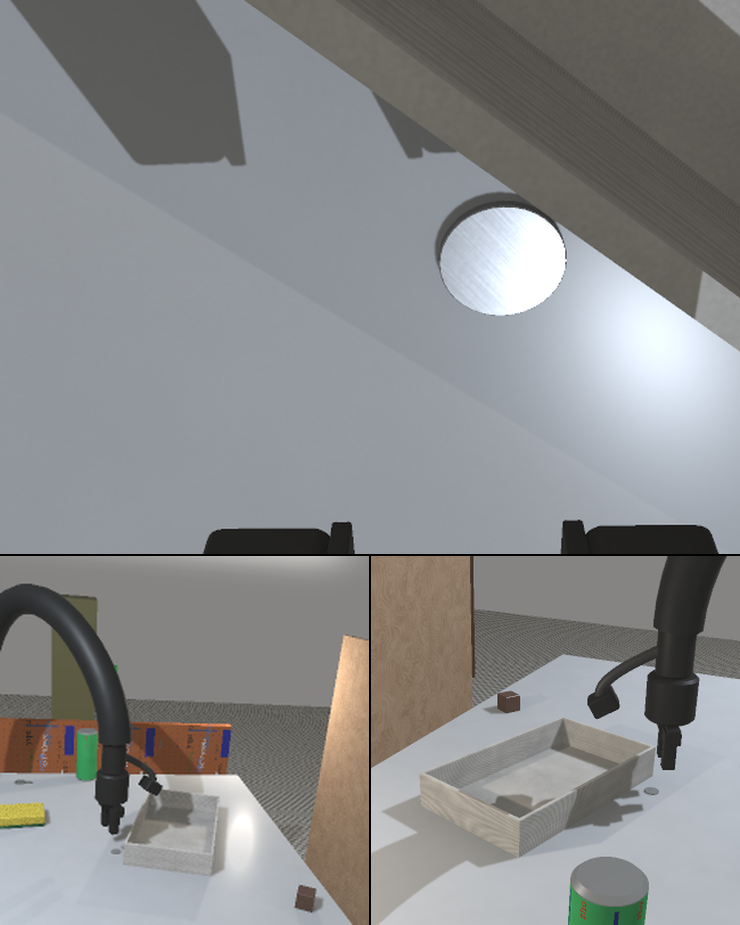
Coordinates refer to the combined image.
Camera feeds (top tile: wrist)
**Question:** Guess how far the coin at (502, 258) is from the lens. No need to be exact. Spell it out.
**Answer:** Thirteen centimetres

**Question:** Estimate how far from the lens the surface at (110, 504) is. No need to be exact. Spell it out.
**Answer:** Sixteen centimetres

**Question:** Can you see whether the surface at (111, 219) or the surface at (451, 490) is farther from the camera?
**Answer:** The surface at (451, 490)

